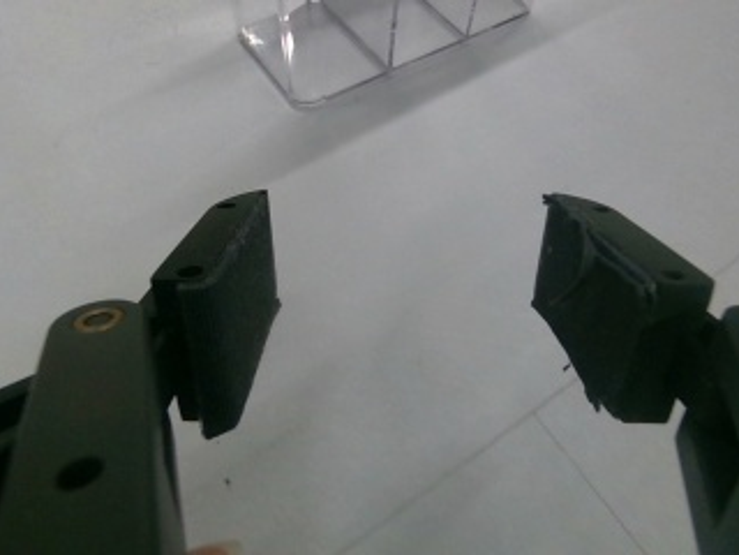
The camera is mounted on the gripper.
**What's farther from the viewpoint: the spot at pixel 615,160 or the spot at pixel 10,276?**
the spot at pixel 615,160

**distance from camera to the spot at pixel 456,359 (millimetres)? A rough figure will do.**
approximately 148 mm

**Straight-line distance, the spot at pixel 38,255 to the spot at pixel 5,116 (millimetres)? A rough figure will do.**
approximately 67 mm

